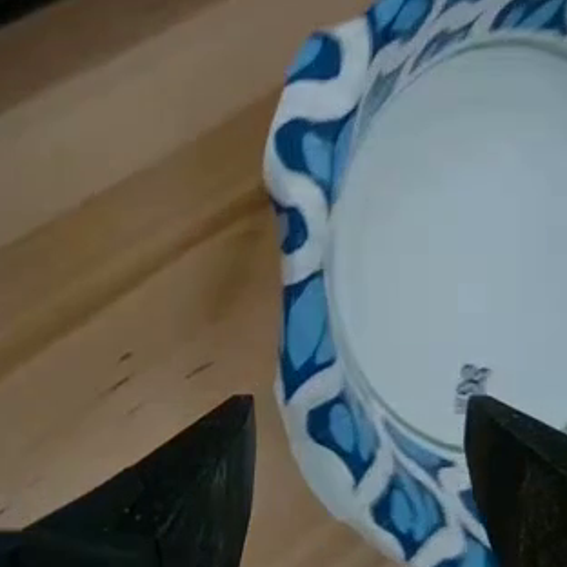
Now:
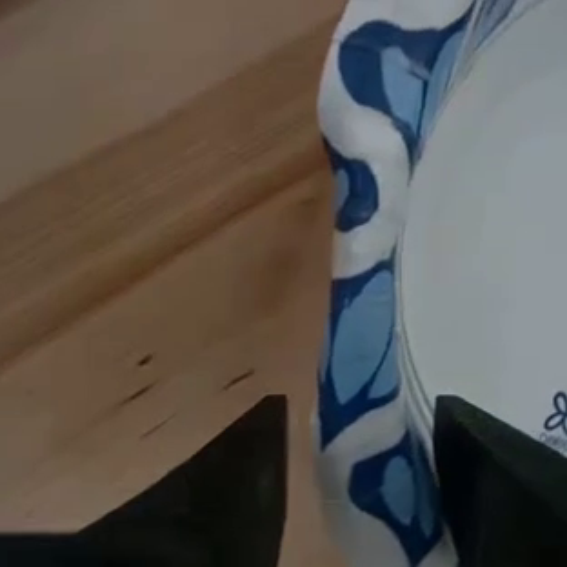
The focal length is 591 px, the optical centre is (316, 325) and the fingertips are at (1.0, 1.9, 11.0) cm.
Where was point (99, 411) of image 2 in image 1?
[91, 397]
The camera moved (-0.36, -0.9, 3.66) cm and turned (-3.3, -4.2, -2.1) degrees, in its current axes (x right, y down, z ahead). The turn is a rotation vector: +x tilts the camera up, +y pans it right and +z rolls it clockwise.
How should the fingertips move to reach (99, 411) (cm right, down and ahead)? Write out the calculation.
In image 1: (91, 397)
Lens distortion: small
Without the rotation = (91, 397) rotated by (3.3, 4.2, 2.1) degrees = (139, 354)
Disparity in y = 354 - 411 = -57 px
Pixels from centre = 354 - 325 = 29 px
Depth = (focal length * move down - pixels from centre * move ahead) / disparity = (591 * (-0.9) - 29 * 3.66) / (-57) = (-531.9 - 106.14) / (-57) = -638.04 / (-57) = 11.2 cm
Right of the camera = (x - centre x) * depth / focal length = (99 - 316) * 11.2 / 591 = -4.1 cm
Down from the camera = (y - centre y) * depth / focal length = (411 - 325) * 11.2 / 591 = 1.6 cm
From the fingertips = (right, down, depth) - fingertips = (-4.1, 1.6, 11.2) - (1.0, 1.9, 11.0) = (-5.1, -0.3, 0.2) cm
If I closed now, would that point be between the fingertips? no
